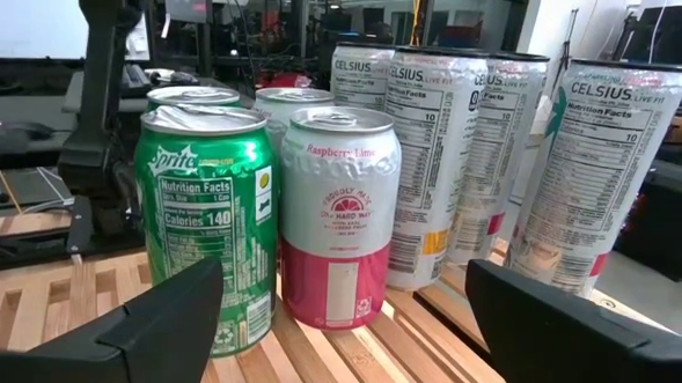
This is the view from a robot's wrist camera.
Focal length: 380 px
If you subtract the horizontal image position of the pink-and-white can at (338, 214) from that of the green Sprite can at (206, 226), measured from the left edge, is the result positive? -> no
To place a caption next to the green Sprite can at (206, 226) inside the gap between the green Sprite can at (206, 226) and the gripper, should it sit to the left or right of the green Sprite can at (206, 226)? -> right
